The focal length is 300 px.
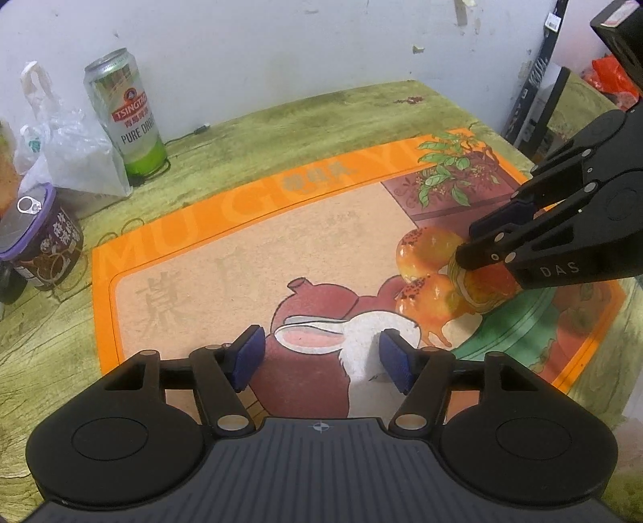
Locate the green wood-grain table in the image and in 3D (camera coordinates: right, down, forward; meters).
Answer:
(281, 120), at (-0.057, -0.201, 0.386)

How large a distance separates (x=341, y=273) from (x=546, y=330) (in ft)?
0.486

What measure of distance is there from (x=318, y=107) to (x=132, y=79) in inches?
10.57

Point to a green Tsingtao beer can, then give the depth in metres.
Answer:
[124, 112], 0.244 metres

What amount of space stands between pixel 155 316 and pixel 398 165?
22.0 cm

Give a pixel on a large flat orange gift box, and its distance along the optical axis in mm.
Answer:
[200,225], 202 mm

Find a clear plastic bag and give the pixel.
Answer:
(76, 153)

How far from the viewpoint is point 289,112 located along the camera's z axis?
400 mm

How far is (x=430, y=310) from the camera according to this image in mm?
174

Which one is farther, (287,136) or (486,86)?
(486,86)

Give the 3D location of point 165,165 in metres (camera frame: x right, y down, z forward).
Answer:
(-0.202, -0.127, 0.337)

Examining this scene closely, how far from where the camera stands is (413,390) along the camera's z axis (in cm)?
7.5

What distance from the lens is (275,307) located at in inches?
6.78

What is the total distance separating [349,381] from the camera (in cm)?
14.9

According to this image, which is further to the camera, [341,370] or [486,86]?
[486,86]

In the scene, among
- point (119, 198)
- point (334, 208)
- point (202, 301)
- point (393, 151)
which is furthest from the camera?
point (119, 198)

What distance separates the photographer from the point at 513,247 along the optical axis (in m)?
0.132

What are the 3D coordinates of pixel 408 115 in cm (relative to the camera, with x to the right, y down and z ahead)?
(12.9, -22.3, 40.1)

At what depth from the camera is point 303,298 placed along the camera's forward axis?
0.578ft

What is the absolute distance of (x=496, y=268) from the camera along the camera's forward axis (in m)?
0.190

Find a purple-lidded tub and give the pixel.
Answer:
(40, 241)

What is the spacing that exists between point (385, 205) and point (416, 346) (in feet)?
0.350
